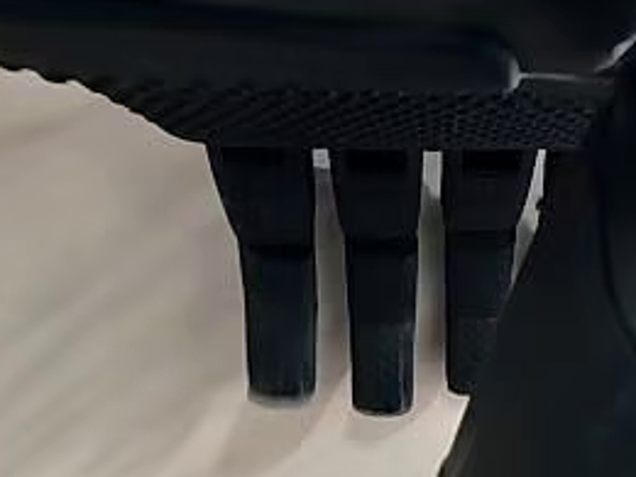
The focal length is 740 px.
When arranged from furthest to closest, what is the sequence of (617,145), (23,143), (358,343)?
1. (358,343)
2. (23,143)
3. (617,145)

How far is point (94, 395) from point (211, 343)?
2.7 centimetres

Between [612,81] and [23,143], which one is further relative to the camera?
[23,143]

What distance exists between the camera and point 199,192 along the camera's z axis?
0.145 metres

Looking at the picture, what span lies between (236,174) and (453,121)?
2.17 inches

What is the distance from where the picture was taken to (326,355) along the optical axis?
0.174m

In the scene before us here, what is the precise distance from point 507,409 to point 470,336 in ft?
0.329

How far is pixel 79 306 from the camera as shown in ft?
0.509

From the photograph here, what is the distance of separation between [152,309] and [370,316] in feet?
0.147

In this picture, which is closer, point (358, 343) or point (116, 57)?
point (116, 57)

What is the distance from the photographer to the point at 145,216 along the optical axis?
0.480ft

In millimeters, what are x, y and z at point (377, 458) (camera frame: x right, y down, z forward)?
(15, 58, 191)

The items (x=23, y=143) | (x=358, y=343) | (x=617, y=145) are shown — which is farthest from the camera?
(x=358, y=343)

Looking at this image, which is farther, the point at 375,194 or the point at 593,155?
the point at 375,194

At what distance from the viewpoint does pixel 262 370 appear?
0.167 metres

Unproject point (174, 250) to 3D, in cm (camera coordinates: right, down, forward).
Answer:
(-2.7, 0.3, 15.1)

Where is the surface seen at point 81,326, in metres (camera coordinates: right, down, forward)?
(-0.046, 0.018, 0.158)

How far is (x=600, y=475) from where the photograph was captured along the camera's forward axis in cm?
5.8

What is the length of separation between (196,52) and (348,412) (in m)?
0.134

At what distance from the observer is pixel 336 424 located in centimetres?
18.3

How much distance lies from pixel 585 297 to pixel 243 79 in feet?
0.110

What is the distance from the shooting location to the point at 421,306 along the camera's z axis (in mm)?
172

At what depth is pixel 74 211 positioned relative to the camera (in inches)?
5.68
